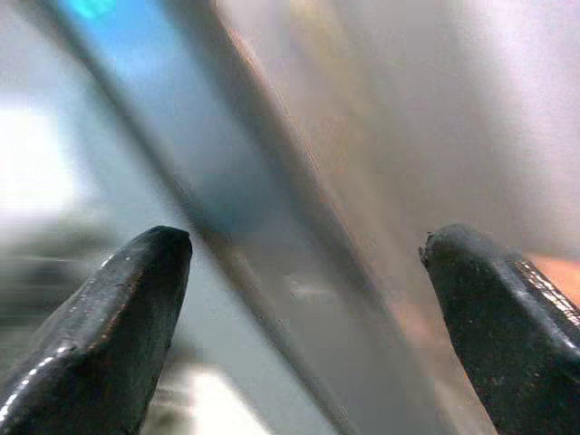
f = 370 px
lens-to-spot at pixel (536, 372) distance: 2.5 inches.
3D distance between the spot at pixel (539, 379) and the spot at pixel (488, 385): 0.5 inches.
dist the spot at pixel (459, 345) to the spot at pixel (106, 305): 2.8 inches.
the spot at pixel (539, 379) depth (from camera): 2.4 inches.
